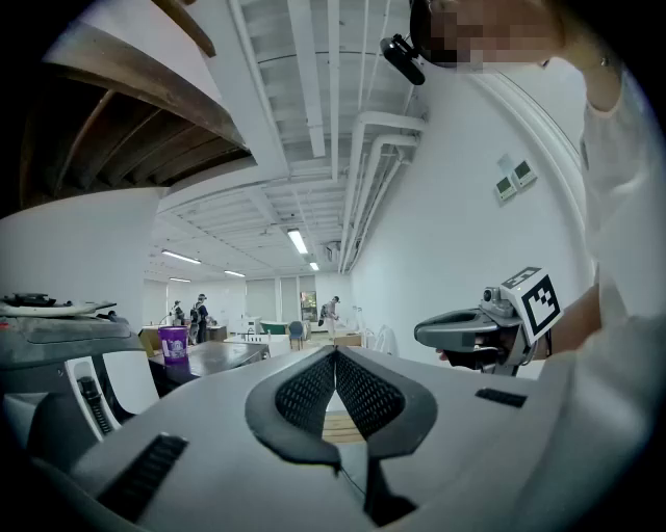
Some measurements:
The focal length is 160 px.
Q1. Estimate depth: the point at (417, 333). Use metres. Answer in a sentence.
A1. From the lens, the point at (417, 333) is about 0.187 m away.

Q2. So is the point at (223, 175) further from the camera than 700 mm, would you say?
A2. Yes

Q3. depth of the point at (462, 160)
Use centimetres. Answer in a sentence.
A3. The distance between the lens and the point at (462, 160) is 62.7 cm.

